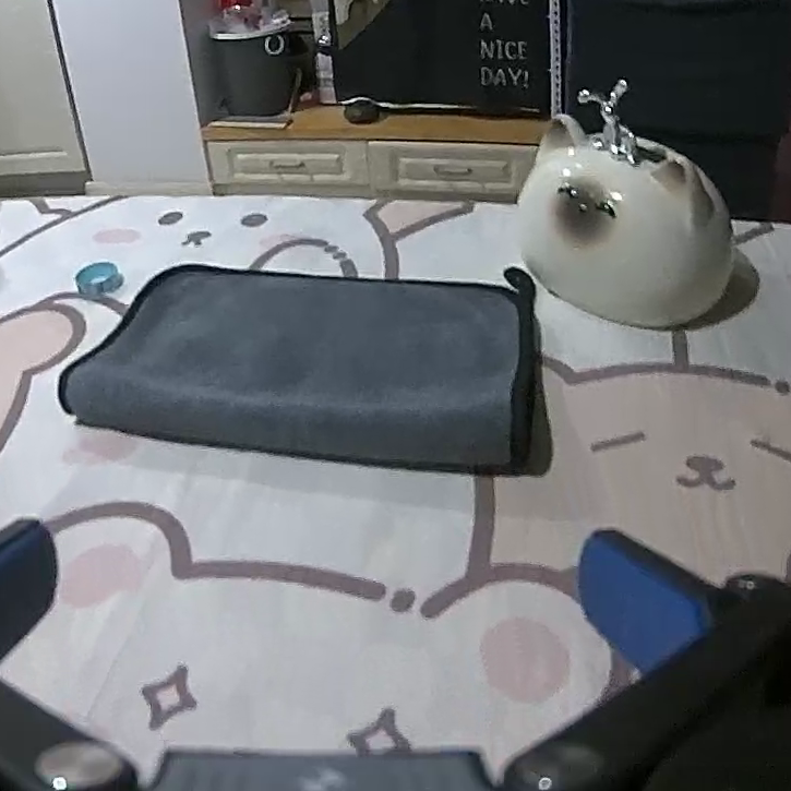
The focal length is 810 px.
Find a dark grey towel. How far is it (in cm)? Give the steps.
Position in the image: (263, 360)
Edges: (71, 365), (536, 371)
Size in the image = sqrt((536 - 71)**2 + (371 - 365)**2) = 465 px
Real size ~ 30.7 cm
Depth = focal length * real size / size in the image = 810 * 30.7 / 465 = 53.5 cm
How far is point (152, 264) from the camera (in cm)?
70.2
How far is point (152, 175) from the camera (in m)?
2.55
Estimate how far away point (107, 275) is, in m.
0.68
